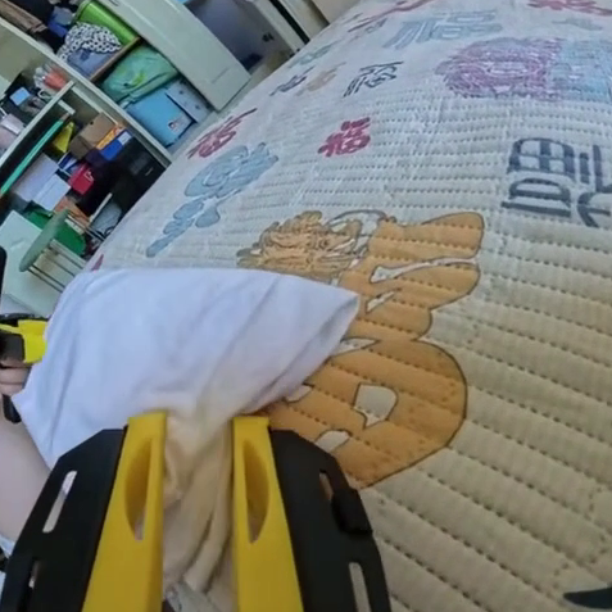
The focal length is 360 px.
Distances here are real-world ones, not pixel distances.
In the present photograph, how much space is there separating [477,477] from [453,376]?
1.60 inches

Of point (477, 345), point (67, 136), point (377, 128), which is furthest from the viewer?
point (67, 136)

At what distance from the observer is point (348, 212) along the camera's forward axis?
0.777ft

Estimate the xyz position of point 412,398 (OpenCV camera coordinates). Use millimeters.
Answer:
(43, 34, 140)

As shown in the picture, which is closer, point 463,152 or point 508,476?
point 508,476

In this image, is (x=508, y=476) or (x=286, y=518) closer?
(x=286, y=518)

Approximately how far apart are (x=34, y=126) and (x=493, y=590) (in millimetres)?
2240

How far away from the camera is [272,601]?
0.166 feet

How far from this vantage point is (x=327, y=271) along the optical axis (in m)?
0.210

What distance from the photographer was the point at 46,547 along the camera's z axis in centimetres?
4.8

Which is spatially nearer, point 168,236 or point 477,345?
point 477,345

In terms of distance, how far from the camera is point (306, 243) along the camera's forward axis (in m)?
0.237

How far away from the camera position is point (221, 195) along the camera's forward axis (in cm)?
36.1

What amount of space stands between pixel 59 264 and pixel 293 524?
199.4 centimetres

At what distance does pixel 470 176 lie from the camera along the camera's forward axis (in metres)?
0.203

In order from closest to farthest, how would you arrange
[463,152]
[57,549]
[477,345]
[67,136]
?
1. [57,549]
2. [477,345]
3. [463,152]
4. [67,136]

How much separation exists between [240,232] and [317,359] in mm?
163

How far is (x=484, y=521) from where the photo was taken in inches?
3.88

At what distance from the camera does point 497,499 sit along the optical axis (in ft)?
0.334

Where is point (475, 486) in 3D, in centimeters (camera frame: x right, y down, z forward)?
(6.1, 5.4, 10.7)

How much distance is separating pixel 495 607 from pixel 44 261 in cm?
200.0

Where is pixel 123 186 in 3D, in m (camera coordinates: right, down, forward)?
(-1.022, -0.780, 1.986)

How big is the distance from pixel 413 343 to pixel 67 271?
6.467 ft
